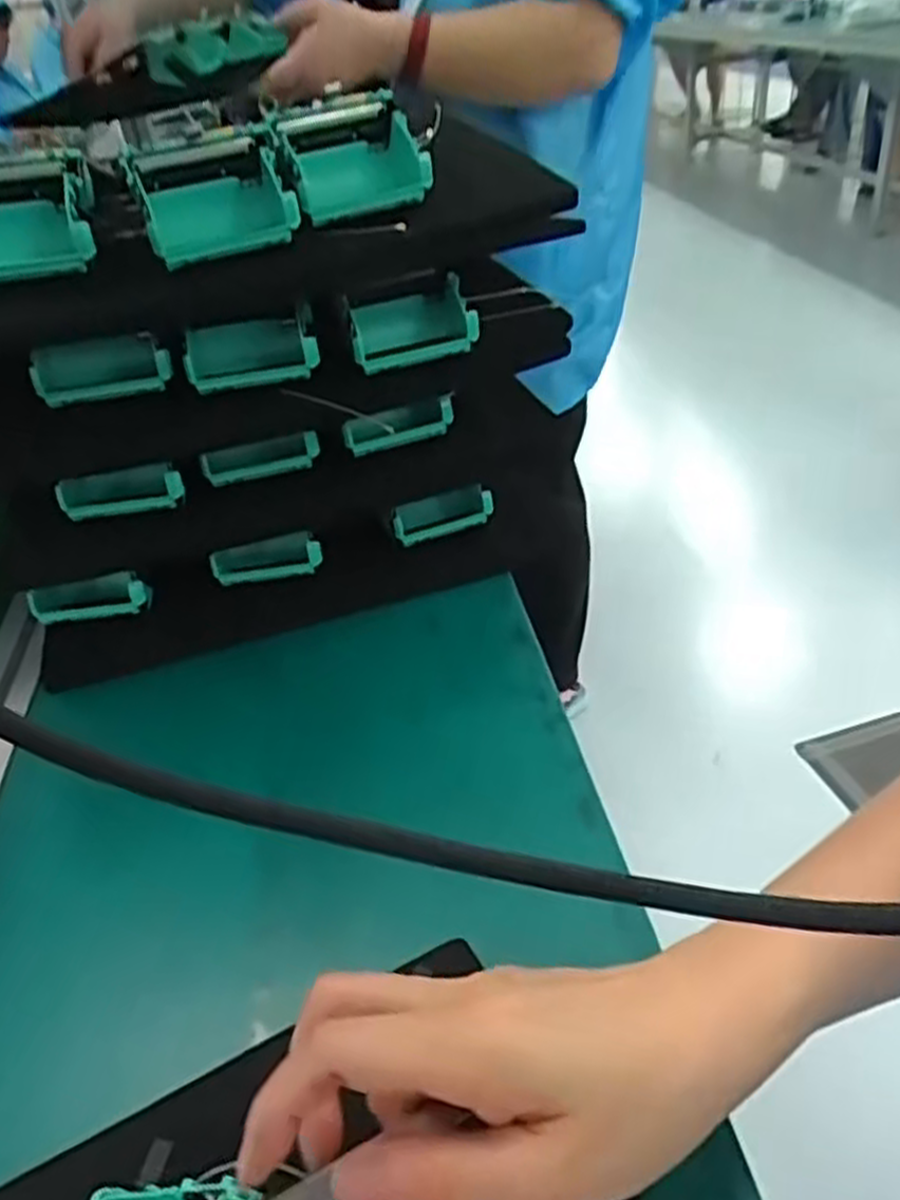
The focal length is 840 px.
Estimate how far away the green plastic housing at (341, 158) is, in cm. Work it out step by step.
Edge pixels: (292, 184), (430, 153)
Real span ~ 7.1 cm
Apparent span = sqrt((430 - 292)**2 + (184 - 153)**2) = 141 px
Depth = focal length * real span / apparent span = 840 * 7.1 / 141 = 42.3 cm
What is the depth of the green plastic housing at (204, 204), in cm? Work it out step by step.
Edge pixels: (145, 228), (295, 194)
Real span ~ 7.2 cm
Apparent span = sqrt((295 - 145)**2 + (228 - 194)**2) = 154 px
Depth = focal length * real span / apparent span = 840 * 7.2 / 154 = 39.3 cm
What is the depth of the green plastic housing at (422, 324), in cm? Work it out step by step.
Edge pixels: (353, 354), (476, 311)
Real span ~ 7.1 cm
Apparent span = sqrt((476 - 353)**2 + (354 - 311)**2) = 130 px
Depth = focal length * real span / apparent span = 840 * 7.1 / 130 = 45.9 cm
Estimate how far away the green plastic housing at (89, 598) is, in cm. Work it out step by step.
Edge pixels: (27, 606), (152, 589)
Real span ~ 7.7 cm
Apparent span = sqrt((152 - 27)**2 + (606 - 589)**2) = 126 px
Depth = focal length * real span / apparent span = 840 * 7.7 / 126 = 51.3 cm
